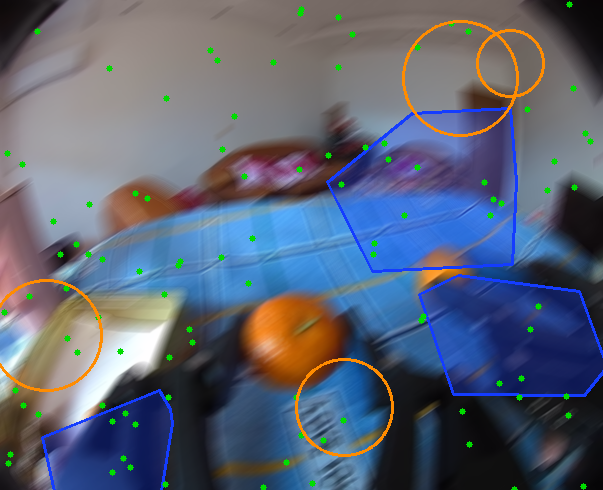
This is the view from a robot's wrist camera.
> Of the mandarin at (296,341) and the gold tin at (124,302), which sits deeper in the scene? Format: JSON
{"answer": "gold tin"}
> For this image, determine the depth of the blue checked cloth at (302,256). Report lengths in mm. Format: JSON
{"answer_mm": 297}
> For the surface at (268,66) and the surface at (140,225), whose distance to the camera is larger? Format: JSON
{"answer": "surface at (268,66)"}
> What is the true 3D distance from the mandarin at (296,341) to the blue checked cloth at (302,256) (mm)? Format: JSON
{"answer_mm": 214}
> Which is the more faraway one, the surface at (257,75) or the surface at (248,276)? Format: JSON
{"answer": "surface at (257,75)"}
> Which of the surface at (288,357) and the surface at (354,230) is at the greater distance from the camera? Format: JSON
{"answer": "surface at (354,230)"}
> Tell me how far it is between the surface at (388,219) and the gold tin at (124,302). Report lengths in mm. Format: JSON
{"answer_mm": 371}
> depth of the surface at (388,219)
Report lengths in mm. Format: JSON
{"answer_mm": 334}
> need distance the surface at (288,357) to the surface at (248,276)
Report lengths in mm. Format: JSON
{"answer_mm": 197}
